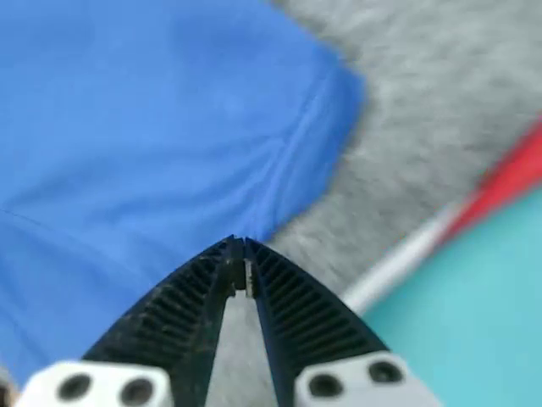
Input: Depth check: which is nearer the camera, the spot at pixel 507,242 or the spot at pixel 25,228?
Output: Should be the spot at pixel 507,242.
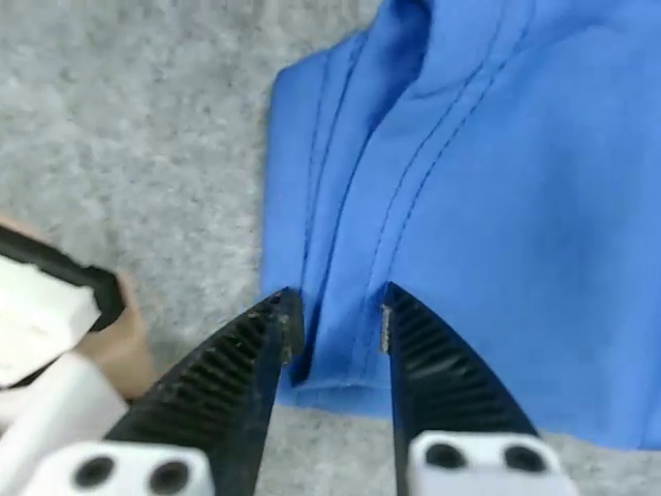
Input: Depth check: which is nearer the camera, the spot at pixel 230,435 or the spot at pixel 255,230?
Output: Should be the spot at pixel 230,435.
